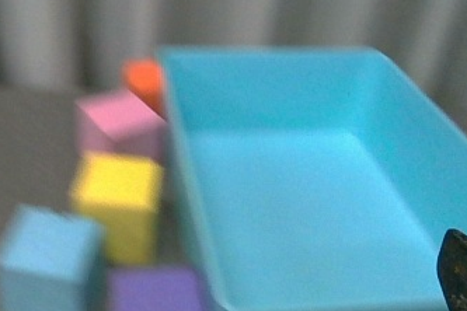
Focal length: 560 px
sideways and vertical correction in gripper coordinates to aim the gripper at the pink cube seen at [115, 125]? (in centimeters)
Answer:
Left: 4.1 centimeters and down: 17.7 centimeters
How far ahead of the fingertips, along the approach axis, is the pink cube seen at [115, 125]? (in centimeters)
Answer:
33.9 centimeters
